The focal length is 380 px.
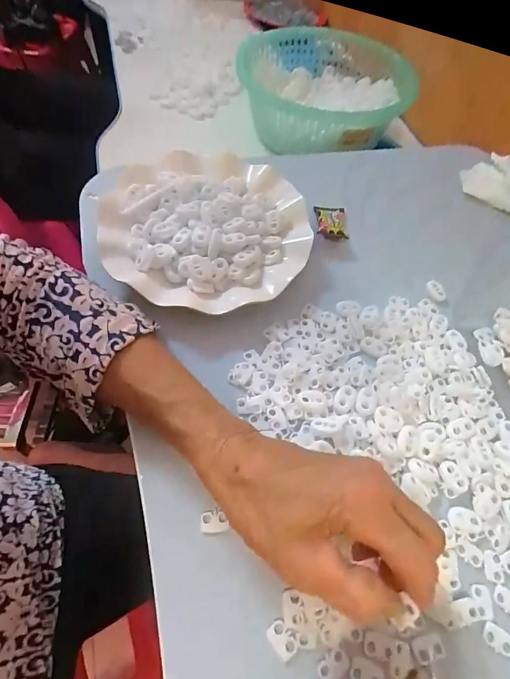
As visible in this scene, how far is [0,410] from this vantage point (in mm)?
795

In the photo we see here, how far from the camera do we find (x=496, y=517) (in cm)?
26.0

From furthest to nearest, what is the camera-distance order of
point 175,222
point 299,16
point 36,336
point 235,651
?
point 299,16 → point 175,222 → point 36,336 → point 235,651

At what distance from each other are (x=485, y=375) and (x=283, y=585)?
0.734ft

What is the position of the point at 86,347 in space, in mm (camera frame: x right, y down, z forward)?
(-108, 5, 244)

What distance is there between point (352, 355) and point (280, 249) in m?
0.114

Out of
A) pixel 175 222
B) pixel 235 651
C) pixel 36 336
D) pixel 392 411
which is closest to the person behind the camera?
pixel 235 651

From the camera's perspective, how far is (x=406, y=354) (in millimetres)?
320

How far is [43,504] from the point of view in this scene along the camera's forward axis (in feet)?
1.202

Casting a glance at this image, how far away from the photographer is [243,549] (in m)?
0.239

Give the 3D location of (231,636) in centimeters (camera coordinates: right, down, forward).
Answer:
(-1.3, 17.0, 21.9)

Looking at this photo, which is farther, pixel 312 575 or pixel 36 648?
pixel 36 648

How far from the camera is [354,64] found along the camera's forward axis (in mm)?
575

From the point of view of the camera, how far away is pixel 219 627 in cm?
22.1

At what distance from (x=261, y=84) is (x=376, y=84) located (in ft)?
0.572

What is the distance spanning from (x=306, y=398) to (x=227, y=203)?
18.6cm

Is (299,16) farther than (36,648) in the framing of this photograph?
Yes

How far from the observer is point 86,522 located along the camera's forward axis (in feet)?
1.391

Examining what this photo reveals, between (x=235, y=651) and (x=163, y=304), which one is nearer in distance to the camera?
(x=235, y=651)

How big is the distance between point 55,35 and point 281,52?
38.15 inches

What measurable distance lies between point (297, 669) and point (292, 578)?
0.262 ft

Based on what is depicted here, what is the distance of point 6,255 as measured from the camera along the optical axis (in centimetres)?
26.1

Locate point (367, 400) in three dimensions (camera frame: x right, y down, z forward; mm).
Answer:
(84, 46, 287)
